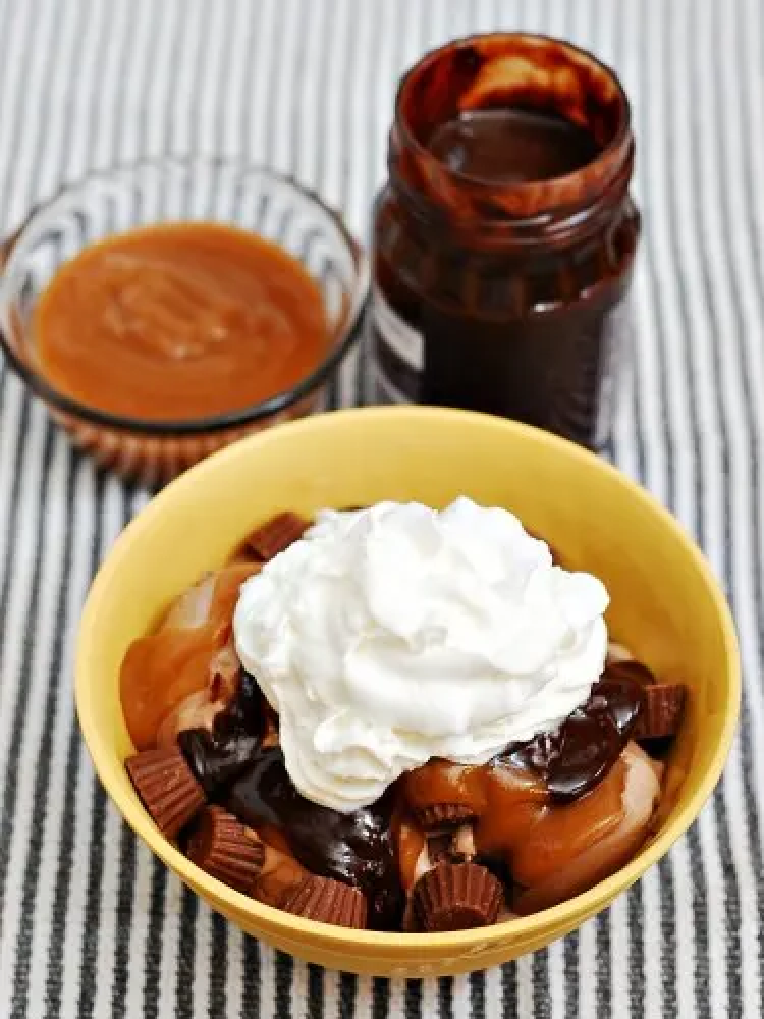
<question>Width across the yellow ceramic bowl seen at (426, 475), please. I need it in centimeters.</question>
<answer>15.1</answer>
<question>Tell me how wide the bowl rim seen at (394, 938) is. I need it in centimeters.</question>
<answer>13.4</answer>
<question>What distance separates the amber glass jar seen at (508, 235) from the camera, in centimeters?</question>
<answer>56.4</answer>
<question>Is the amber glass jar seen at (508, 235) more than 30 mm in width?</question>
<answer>yes</answer>
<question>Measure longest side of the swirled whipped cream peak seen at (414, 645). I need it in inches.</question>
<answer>3.0</answer>
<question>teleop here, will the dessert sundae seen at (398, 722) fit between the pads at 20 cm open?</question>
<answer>yes</answer>
